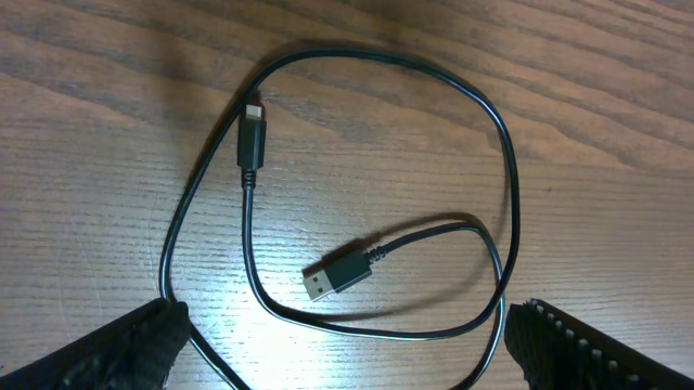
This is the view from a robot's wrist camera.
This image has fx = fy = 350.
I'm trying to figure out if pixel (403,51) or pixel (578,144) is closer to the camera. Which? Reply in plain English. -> Pretty sure it's pixel (403,51).
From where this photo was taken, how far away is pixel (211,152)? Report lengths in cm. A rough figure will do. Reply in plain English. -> 15 cm from the camera.
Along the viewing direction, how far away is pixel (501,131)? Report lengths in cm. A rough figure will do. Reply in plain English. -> Approximately 19 cm.
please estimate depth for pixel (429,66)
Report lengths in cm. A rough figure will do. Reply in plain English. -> Approximately 17 cm.
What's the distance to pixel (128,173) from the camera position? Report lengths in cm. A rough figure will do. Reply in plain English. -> That's 15 cm.
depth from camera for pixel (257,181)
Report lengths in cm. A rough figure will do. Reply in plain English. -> The depth is 16 cm.
